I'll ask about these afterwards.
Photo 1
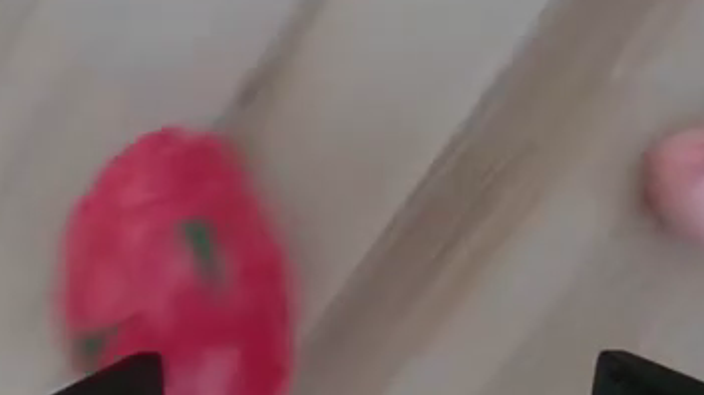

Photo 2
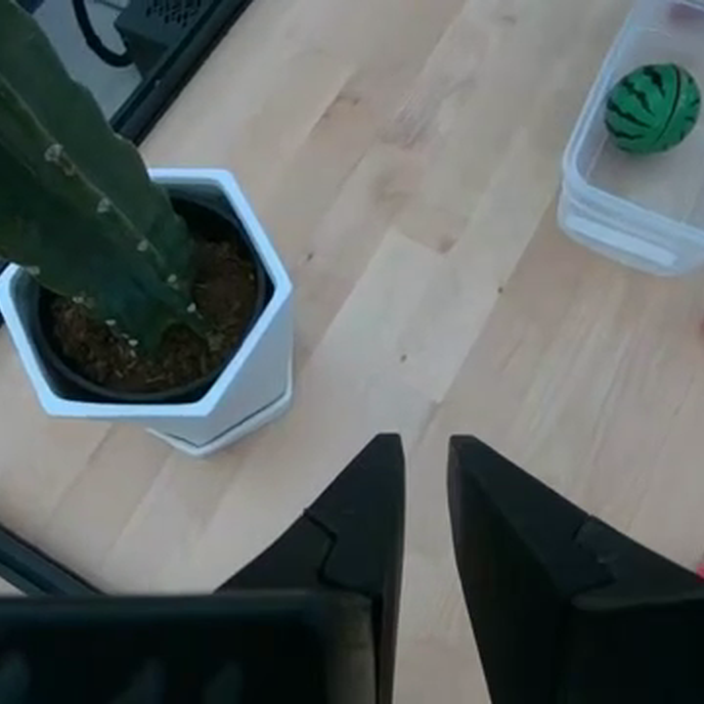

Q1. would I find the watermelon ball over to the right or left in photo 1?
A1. Left

